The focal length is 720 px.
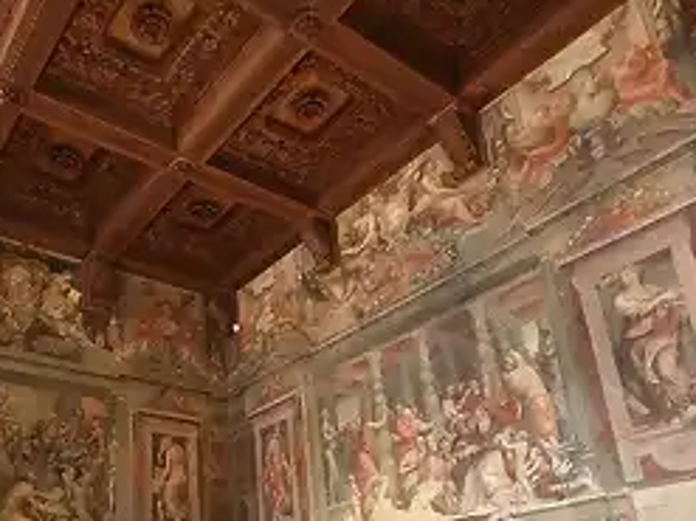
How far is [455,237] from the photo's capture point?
11901 millimetres

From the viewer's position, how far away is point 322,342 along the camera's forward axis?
13469 millimetres

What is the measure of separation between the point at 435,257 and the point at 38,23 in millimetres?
6691

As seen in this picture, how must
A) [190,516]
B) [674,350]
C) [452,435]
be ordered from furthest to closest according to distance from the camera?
[190,516]
[452,435]
[674,350]

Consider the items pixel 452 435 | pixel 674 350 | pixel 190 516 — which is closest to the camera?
pixel 674 350

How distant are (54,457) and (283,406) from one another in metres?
4.47

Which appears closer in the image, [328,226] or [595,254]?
[595,254]

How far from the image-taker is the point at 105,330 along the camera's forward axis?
1411cm

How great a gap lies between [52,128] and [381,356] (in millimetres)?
6649

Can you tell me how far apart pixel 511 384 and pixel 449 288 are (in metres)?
1.92

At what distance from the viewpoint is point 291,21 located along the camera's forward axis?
9988 millimetres

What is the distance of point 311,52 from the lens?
11.1 metres

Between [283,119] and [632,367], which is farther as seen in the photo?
[283,119]

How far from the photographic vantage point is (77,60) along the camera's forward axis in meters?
10.6

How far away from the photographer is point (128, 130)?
37.5ft

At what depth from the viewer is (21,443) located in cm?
1179

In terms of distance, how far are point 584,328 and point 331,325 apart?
193 inches

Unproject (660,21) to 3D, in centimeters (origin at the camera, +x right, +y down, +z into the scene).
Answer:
(363, -275, 1043)

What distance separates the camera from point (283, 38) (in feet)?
34.0

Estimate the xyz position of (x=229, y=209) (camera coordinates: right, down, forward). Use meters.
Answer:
(-2.44, -0.94, 14.61)

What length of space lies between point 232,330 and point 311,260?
2.74 m

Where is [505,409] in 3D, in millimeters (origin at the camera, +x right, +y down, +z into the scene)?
(2082, 2122, 10328)

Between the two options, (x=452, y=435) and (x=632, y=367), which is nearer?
(x=632, y=367)
